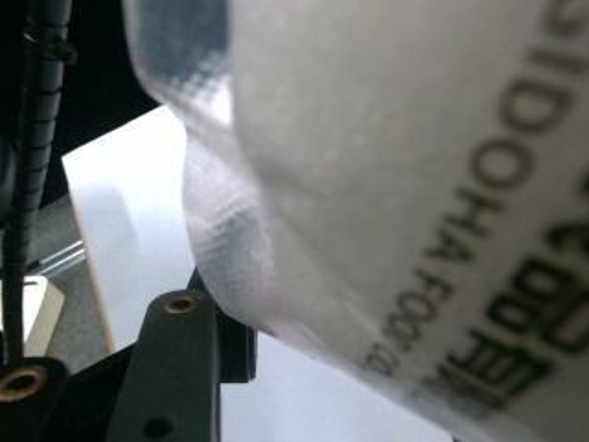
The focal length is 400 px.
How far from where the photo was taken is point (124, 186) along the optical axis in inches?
12.69

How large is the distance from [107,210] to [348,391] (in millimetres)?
226

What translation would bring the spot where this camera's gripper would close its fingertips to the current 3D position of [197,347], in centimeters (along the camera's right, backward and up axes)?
(-2.3, 4.0, -1.7)

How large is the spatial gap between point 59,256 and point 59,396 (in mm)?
1323

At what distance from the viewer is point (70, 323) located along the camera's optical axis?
105.3cm

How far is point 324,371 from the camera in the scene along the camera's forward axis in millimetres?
207

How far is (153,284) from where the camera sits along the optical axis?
0.858 feet

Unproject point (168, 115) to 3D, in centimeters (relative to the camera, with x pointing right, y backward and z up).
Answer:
(-11.7, -36.6, 9.8)

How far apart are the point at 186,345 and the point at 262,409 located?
14.8 centimetres

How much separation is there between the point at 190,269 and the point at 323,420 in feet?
0.411

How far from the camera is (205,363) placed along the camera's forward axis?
68 mm

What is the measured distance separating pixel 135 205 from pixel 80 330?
903mm

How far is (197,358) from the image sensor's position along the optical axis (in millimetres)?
70

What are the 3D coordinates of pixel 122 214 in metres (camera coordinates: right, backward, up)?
(-0.133, -0.305, 0.005)

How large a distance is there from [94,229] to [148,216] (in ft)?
0.146

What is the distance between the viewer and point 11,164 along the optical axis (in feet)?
0.782

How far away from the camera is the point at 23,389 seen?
6.5 cm

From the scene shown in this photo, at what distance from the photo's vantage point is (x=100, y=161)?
0.346 metres

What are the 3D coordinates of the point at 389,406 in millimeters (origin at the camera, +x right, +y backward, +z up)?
(45, -190, -88)
